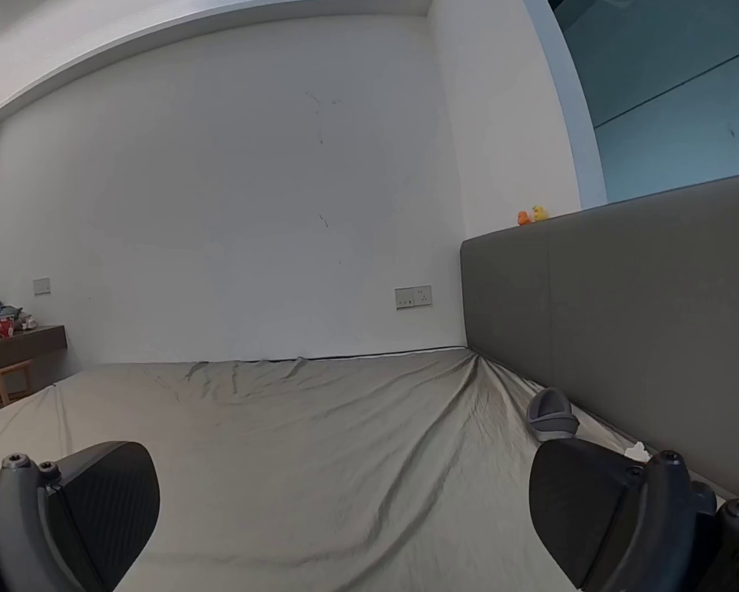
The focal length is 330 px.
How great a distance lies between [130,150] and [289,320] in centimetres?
129.5

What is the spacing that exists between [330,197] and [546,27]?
3.747ft

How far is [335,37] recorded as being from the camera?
4.680 ft

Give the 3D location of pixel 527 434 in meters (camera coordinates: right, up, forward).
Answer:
(0.368, -0.319, 0.673)

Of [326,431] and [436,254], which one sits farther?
[436,254]

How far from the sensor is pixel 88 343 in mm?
1408

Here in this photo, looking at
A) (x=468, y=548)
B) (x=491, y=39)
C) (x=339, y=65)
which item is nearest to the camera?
(x=468, y=548)

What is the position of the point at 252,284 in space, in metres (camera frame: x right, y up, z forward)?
(-0.550, 0.051, 1.485)

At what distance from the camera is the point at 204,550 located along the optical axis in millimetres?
369

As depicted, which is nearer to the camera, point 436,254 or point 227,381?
point 227,381

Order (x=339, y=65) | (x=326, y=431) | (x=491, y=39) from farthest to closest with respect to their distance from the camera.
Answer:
(x=339, y=65) > (x=491, y=39) > (x=326, y=431)

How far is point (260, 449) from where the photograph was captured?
706 mm

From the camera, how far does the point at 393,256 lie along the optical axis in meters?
1.538

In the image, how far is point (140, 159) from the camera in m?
1.374

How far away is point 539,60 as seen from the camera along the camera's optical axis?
738mm

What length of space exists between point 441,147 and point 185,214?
1319mm

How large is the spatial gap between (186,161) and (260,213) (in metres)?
0.503

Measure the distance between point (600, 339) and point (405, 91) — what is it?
4.784 ft

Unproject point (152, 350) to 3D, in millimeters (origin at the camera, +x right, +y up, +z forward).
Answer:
(-1114, -293, 1454)

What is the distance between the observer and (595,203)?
0.747 metres

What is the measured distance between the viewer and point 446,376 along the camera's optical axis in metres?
1.149

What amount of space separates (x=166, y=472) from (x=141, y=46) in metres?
2.182

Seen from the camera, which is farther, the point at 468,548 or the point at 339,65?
the point at 339,65
